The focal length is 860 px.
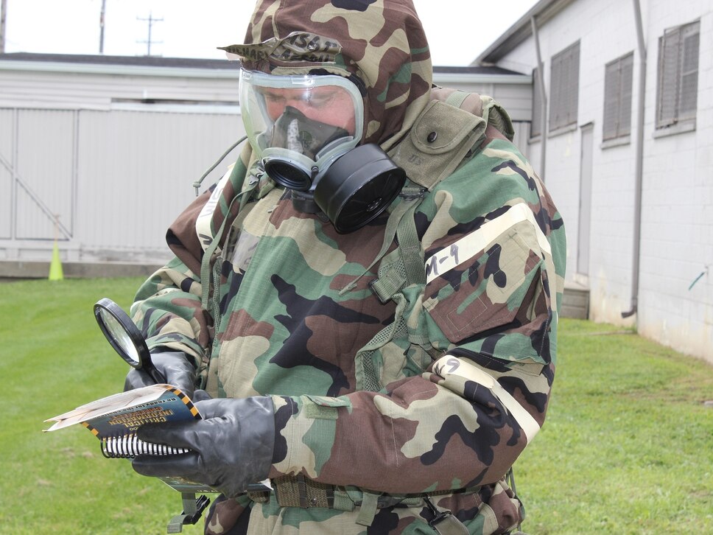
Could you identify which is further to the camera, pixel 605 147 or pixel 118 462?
pixel 605 147

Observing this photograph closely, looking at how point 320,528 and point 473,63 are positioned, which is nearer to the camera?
point 320,528

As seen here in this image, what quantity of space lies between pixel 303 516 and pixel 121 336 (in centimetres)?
61

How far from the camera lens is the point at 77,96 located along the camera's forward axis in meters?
18.2

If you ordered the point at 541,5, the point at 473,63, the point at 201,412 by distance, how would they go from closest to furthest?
1. the point at 201,412
2. the point at 541,5
3. the point at 473,63

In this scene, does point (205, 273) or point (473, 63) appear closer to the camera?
point (205, 273)

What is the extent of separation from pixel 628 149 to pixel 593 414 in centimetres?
587

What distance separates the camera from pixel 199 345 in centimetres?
237

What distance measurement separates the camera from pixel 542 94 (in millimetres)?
15856

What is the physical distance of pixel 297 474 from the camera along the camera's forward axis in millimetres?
1811

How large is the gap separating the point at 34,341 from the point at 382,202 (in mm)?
9875

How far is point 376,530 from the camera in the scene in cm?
197

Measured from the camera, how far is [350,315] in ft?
6.64

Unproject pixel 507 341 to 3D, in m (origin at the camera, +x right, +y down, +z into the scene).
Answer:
(0.31, 0.15, 1.76)

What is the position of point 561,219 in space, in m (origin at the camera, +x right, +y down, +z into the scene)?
(0.52, -0.12, 2.17)

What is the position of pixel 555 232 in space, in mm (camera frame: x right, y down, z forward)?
(483, -85, 2078)

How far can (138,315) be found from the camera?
250 centimetres

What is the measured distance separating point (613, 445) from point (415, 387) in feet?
15.1

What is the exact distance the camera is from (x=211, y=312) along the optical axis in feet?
8.11

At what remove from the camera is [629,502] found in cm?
489

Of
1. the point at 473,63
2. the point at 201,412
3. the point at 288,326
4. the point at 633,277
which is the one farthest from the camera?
the point at 473,63

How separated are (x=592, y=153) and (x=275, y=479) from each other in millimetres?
12202

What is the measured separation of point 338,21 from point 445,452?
110 centimetres
